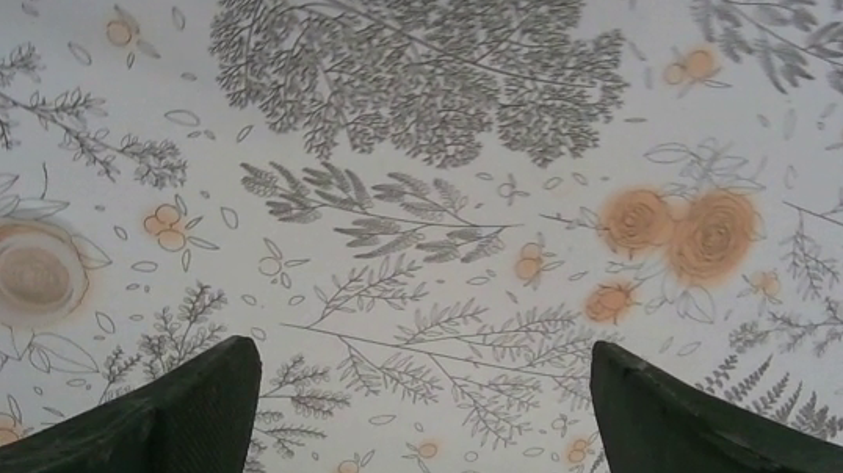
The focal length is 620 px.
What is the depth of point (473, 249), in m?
0.26
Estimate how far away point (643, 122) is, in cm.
25.1
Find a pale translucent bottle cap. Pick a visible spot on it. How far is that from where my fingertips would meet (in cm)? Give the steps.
Where the fingertips would meet: at (422, 351), depth ~ 14.9 cm
Pale translucent bottle cap: at (27, 281), depth ~ 22.1 cm
Ahead = object depth - fingertip depth = 22.1 - 14.9 = 7.2 cm
Right of the fingertips ~ -14.3 cm
Down from the fingertips ~ -1.6 cm
Distance = sqrt(ahead**2 + right**2 + down**2) = sqrt(7.2**2 + (-14.3)**2 + (-1.6)**2) = 16.1 cm
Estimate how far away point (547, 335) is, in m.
0.28
